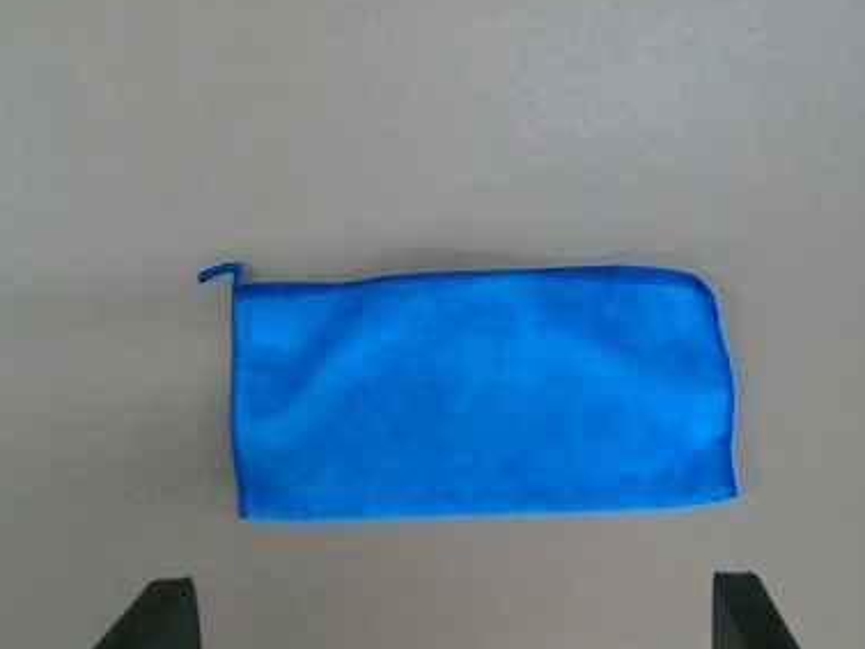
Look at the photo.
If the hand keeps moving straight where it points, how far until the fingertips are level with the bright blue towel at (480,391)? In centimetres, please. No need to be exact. approx. 36 cm
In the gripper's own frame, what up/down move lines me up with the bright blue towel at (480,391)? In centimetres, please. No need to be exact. down by 5 cm
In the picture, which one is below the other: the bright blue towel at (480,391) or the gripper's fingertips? the gripper's fingertips
